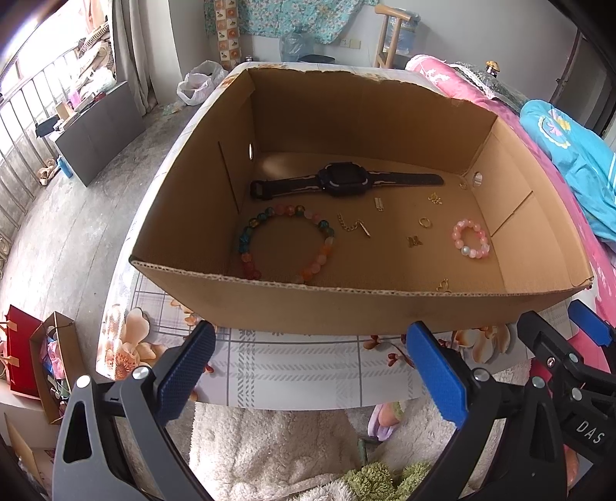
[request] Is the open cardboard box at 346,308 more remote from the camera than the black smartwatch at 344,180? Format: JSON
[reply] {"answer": false}
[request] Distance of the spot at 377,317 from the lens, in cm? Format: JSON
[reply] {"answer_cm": 10.7}
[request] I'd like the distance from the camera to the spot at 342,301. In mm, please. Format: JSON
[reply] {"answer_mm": 83}
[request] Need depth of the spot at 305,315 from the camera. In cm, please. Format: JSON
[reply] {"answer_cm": 10.7}
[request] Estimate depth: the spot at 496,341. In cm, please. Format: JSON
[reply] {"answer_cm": 16.8}
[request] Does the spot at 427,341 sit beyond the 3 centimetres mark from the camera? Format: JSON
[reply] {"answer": true}
